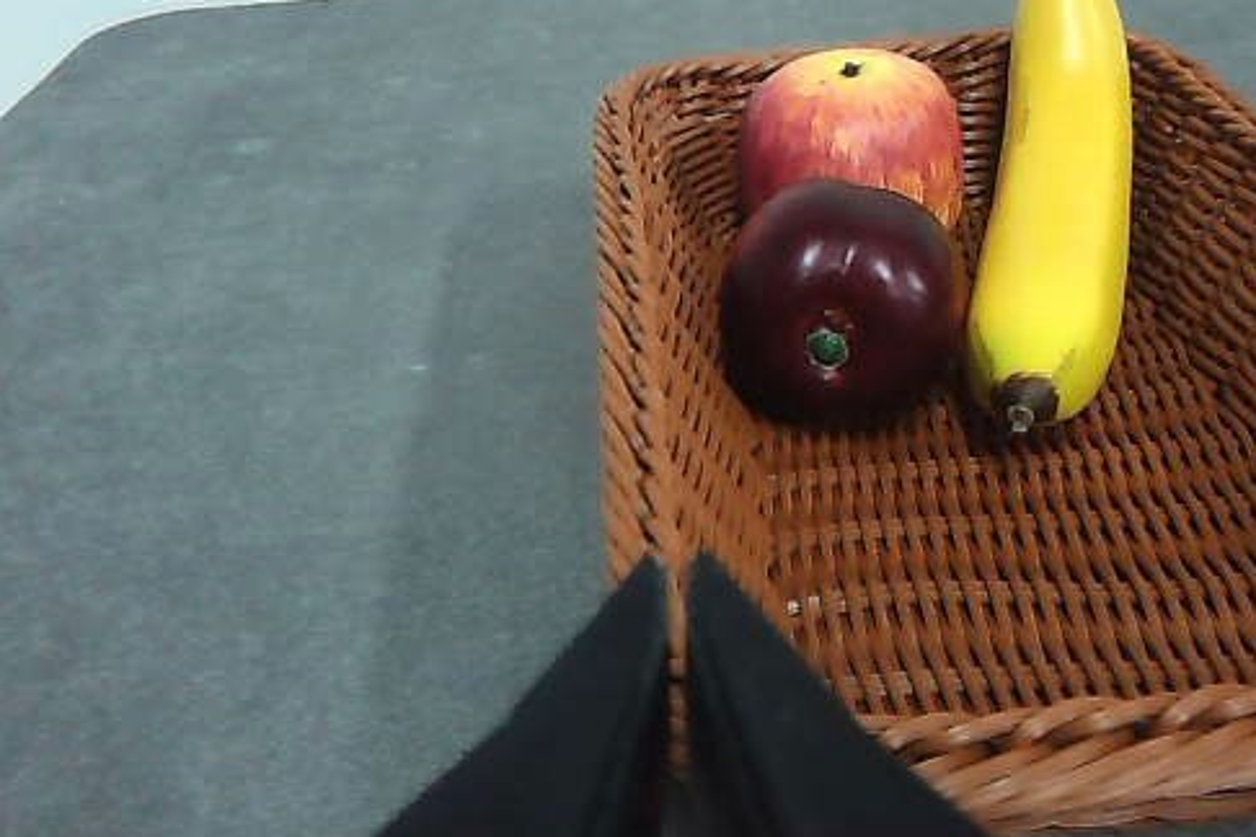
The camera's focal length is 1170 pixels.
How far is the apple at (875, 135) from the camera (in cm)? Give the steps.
Real size ≈ 6.4 cm
Edge pixels: (743, 125), (959, 142)
Size in the image = √((959 - 743)² + (142 - 125)²) = 217 px
Depth = focal length × real size / size in the image = 1170 × 6.4 / 217 = 34.5 cm
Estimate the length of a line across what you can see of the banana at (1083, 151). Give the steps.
Real size ≈ 3.7 cm
Edge pixels: (1003, 141), (1131, 158)
Size in the image = √((1131 - 1003)² + (158 - 141)²) = 129 px
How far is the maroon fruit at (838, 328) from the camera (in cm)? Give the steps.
Real size ≈ 6.3 cm
Edge pixels: (822, 426), (862, 186)
Size in the image = √((862 - 822)² + (426 - 186)²) = 243 px
Depth = focal length × real size / size in the image = 1170 × 6.3 / 243 = 30.3 cm
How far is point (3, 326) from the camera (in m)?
0.401
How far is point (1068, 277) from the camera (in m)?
0.300
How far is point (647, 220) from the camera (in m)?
0.314
